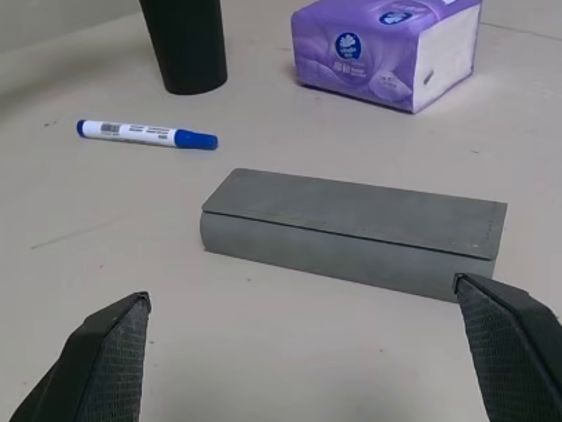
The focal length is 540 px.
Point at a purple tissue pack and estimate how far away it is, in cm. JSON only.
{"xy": [389, 51], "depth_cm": 39.3}
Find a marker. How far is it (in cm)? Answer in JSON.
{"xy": [181, 138], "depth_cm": 40.8}
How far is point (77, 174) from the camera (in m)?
0.404
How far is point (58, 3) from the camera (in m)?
0.951
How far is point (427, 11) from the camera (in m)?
0.384
